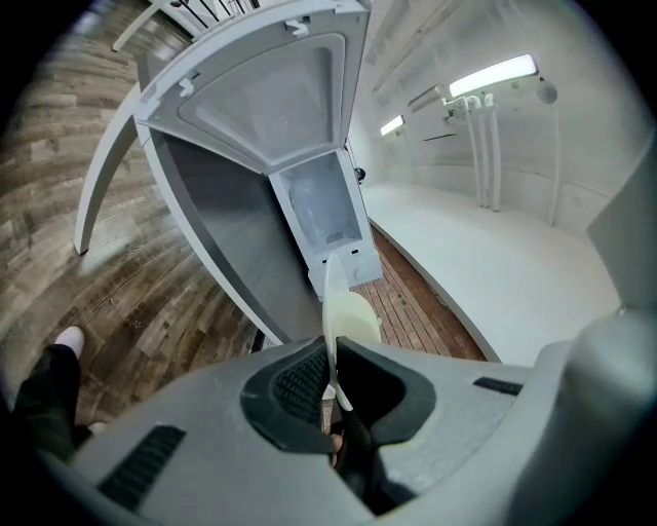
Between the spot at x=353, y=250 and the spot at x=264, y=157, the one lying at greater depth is the spot at x=353, y=250.
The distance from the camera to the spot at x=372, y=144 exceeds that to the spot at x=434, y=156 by 73.4 in.
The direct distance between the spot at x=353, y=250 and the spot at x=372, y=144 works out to 215.3 in.
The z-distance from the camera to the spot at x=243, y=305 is 9.9 in.
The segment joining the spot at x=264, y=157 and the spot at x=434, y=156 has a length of 141.7 in.
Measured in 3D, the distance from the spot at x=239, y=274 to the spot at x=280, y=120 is 10.1 in.
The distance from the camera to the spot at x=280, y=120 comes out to 7.7 in.
